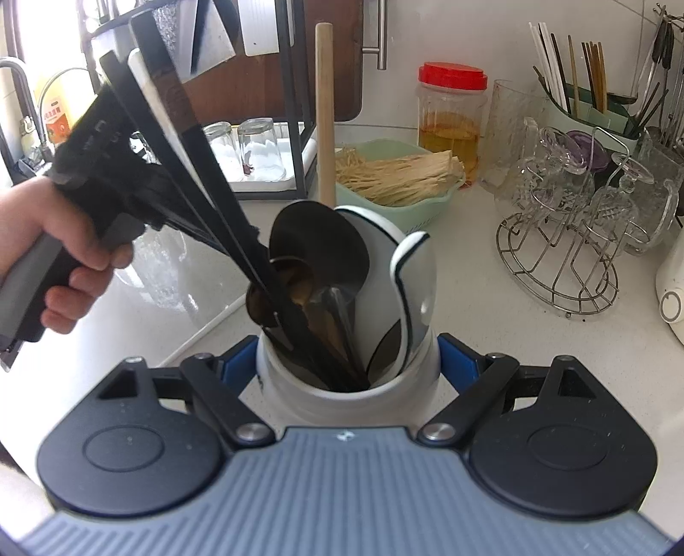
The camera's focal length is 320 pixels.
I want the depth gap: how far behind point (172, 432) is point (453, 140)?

12.8 inches

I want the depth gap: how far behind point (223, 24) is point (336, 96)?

4.4 inches

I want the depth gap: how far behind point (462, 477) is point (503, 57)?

12.1 inches

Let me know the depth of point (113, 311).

11.1 inches

